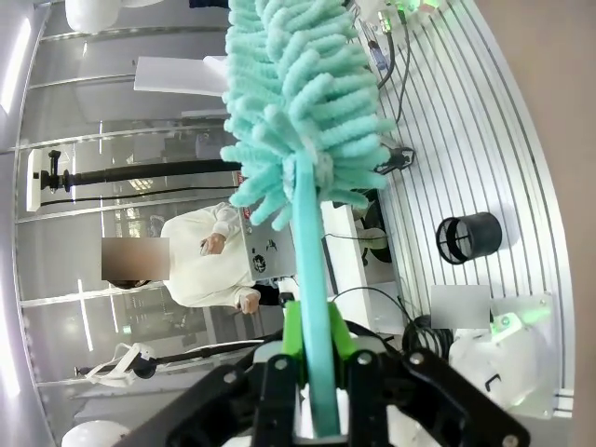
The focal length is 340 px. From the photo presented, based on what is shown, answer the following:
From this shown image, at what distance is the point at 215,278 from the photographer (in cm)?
145.9

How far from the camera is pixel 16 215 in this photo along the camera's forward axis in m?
1.86

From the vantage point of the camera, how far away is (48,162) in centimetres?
34.3

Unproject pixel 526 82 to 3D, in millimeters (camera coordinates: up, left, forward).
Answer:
(178, -276, 312)

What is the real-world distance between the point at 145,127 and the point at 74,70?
90.2 cm

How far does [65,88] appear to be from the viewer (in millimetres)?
2184

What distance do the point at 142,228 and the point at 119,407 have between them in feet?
4.47

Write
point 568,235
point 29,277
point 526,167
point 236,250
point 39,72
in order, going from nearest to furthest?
point 568,235 < point 526,167 < point 236,250 < point 29,277 < point 39,72

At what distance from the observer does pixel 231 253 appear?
1488mm

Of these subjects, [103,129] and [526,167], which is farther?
[103,129]

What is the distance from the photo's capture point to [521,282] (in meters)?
0.48

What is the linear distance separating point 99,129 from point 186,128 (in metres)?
0.77

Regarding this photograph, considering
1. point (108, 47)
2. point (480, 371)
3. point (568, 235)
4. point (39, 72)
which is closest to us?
point (568, 235)

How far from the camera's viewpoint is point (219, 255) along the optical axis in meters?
1.46

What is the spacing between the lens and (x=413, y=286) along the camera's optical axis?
29.45 inches

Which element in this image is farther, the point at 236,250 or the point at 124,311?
the point at 124,311

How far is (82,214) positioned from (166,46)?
5.676 ft

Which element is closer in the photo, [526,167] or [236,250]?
[526,167]

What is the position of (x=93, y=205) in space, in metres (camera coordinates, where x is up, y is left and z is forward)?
(0.183, 1.531, 2.177)

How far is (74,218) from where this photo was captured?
210.5cm

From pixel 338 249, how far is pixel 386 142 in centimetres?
28.8

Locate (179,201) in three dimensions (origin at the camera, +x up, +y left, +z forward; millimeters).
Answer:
(223, 943, 2526)

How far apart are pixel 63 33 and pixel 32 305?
7.834 feet
